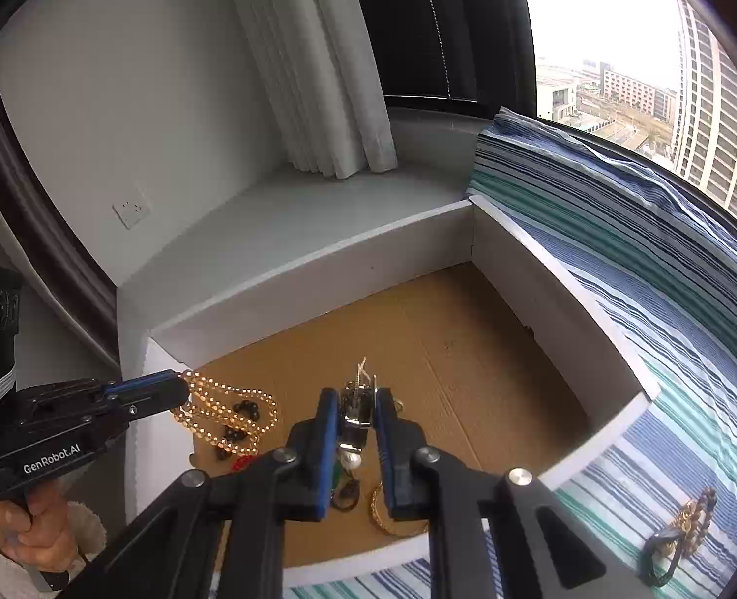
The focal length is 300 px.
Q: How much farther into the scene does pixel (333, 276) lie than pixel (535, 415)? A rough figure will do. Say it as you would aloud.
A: one hundred four millimetres
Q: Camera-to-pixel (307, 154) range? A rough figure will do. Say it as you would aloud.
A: seven hundred nineteen millimetres
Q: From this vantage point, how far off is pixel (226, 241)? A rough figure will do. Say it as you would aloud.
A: six hundred twenty-nine millimetres
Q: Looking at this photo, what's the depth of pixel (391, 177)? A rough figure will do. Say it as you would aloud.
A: six hundred fifty-three millimetres
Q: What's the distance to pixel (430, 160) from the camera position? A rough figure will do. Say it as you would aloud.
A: six hundred fifteen millimetres
